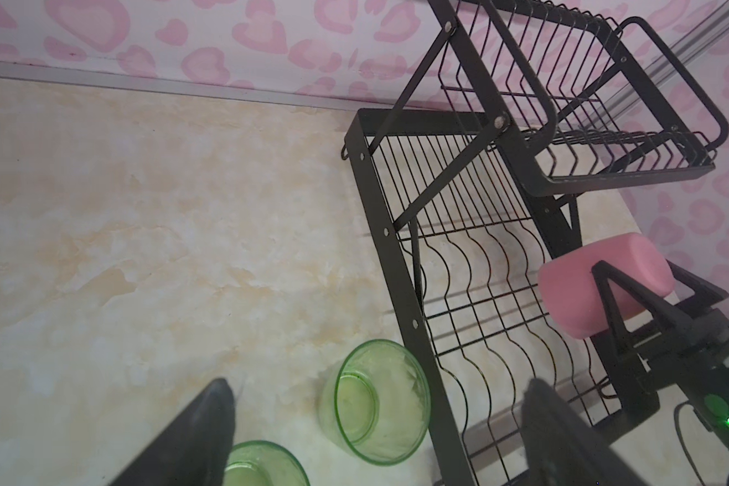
Distance the end effector must still advance to draw even with the dish rack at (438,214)?
About 37.6 cm
How much farther forward along the gripper's axis is the green cup at (375,397) than the fingertips?
About 18.6 cm
Q: lateral offset of the green cup at (375,397) from the end effector's fingertips.
Right 0.4 cm
